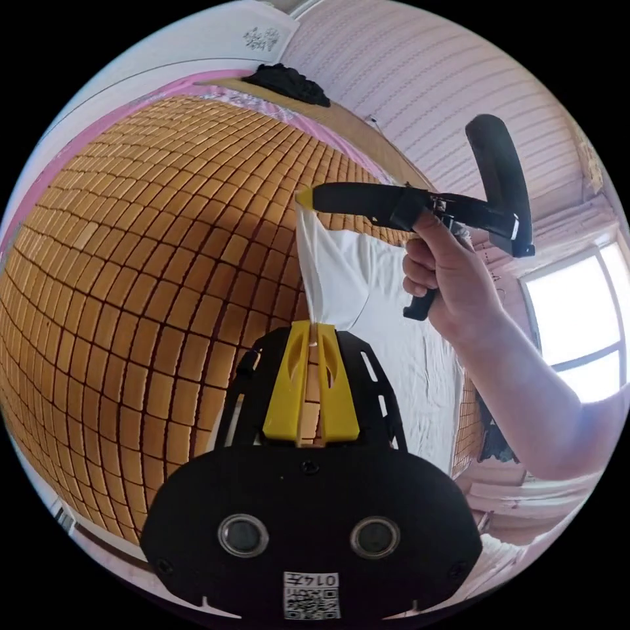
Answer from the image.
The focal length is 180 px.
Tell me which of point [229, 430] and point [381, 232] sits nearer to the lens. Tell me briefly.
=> Of the two, point [229, 430] and point [381, 232], the one nearest the camera is point [229, 430].
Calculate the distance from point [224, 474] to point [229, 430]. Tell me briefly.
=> The distance from point [224, 474] to point [229, 430] is 21 mm.
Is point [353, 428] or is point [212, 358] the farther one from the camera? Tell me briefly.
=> Of point [353, 428] and point [212, 358], the one sitting further away is point [212, 358].
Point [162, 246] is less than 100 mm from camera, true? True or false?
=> False.
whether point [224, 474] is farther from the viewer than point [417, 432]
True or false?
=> False.
